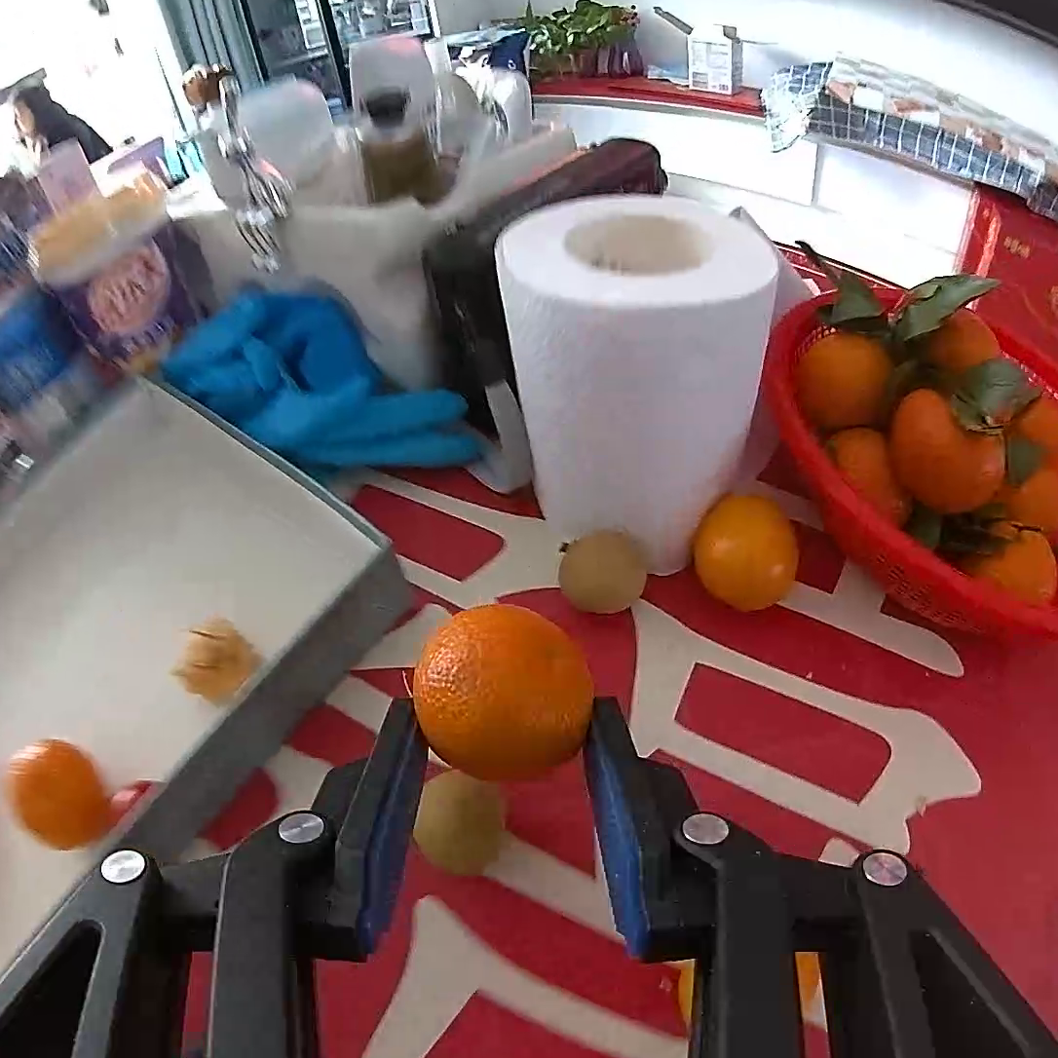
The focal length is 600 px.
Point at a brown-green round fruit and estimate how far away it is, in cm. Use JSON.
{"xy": [604, 573], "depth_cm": 17.0}
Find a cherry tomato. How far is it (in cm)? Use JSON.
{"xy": [128, 797], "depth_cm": 14.7}
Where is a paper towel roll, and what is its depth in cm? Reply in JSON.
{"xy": [636, 305], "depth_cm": 12.5}
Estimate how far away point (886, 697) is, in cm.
14.9
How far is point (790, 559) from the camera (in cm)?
15.9
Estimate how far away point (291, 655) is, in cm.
16.2
